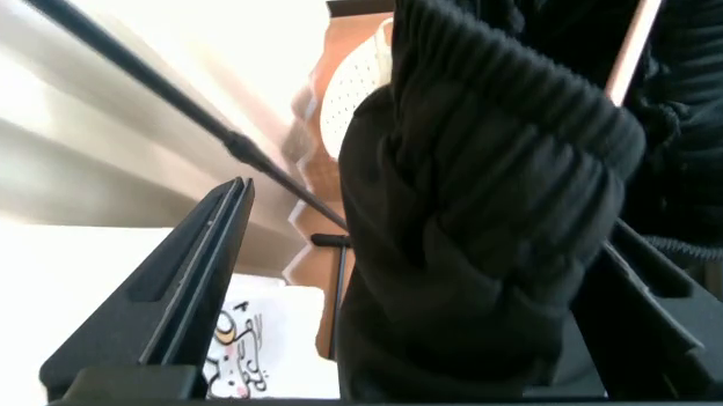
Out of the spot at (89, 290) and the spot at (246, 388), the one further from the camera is the spot at (246, 388).
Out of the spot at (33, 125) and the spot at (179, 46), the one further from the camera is the spot at (179, 46).
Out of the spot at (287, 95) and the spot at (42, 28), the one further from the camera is the spot at (287, 95).
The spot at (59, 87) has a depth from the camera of 524 millimetres.
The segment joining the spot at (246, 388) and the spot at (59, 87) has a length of 503 millimetres.
